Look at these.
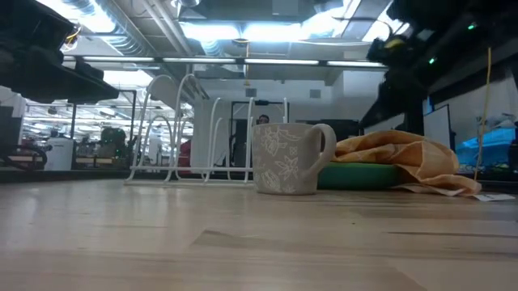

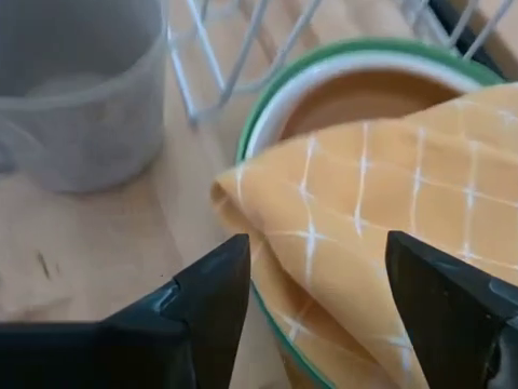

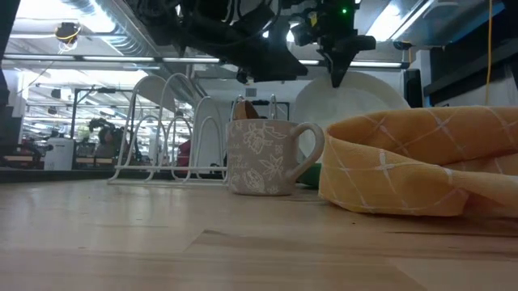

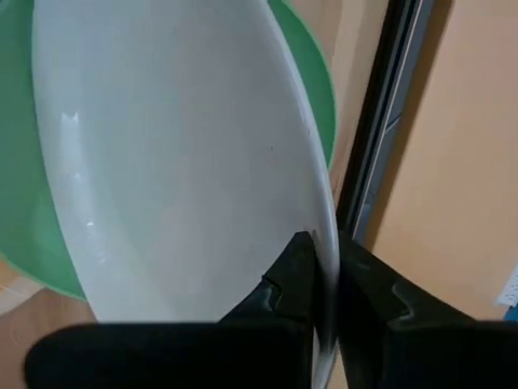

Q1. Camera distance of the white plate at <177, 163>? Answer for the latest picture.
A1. Around 16.3 cm.

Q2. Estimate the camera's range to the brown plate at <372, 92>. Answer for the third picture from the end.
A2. Somewhere near 24.8 cm.

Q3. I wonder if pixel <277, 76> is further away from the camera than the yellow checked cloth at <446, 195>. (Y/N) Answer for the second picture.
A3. Y

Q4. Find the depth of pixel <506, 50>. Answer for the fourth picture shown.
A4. About 43.9 cm from the camera.

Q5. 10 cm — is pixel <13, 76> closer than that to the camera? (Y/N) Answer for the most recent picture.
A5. N

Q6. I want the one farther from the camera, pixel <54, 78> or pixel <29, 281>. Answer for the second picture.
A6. Pixel <54, 78>, I'd say.

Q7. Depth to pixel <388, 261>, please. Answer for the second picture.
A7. Depth: 10.1 cm.

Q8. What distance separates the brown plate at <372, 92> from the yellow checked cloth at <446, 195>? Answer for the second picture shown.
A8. Looks like 9.7 cm.

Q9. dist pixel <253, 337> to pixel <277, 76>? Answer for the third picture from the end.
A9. The distance is about 15.6 cm.

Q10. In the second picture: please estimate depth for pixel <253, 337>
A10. It's 19.3 cm away.

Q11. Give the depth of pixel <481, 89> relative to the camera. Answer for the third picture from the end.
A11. Depth: 22.7 cm.

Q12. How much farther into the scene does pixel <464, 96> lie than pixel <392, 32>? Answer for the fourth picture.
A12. Pixel <464, 96> sits 10.9 cm further back.

